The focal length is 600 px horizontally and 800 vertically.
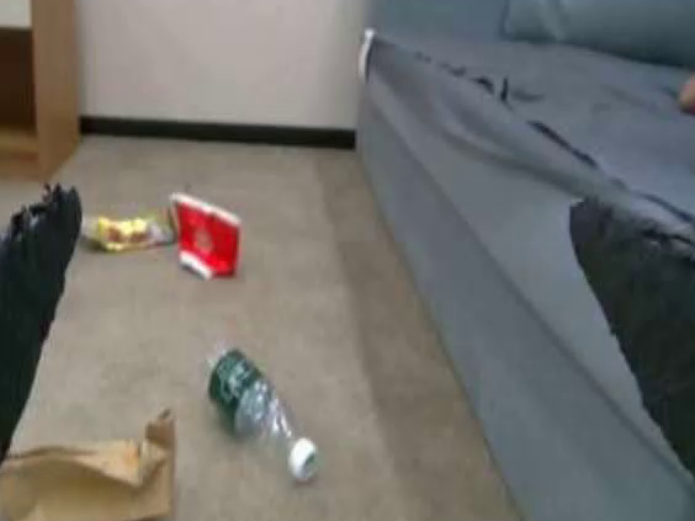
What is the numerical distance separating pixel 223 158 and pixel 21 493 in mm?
1172

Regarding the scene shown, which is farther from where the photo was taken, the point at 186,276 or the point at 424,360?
the point at 186,276

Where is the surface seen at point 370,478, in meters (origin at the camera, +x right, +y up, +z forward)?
(0.023, -0.190, 0.716)

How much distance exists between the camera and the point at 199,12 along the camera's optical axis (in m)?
1.692

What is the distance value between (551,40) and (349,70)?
0.587 m

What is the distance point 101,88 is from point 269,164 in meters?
0.547

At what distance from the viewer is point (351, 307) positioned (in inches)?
41.08

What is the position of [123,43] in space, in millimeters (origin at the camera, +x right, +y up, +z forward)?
(-659, 478, 1678)

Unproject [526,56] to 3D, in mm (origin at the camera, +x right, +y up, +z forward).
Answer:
(333, 290, 1160)

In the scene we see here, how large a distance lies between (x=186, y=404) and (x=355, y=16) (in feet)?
4.038

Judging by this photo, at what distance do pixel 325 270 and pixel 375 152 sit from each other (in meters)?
0.297

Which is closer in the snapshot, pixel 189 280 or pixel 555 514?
pixel 555 514

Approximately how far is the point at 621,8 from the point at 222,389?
1.047m

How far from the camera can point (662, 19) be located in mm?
1221

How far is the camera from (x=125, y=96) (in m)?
1.711

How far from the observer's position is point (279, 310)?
1006mm

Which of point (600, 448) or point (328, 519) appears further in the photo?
point (328, 519)

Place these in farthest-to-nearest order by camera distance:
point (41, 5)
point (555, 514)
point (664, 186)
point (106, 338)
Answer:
point (41, 5) > point (106, 338) > point (555, 514) > point (664, 186)

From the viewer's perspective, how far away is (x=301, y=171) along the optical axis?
5.340 ft

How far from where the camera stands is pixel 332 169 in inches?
65.78

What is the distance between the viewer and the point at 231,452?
713mm

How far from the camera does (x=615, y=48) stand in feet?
4.320

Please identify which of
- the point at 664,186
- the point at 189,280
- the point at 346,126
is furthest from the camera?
the point at 346,126
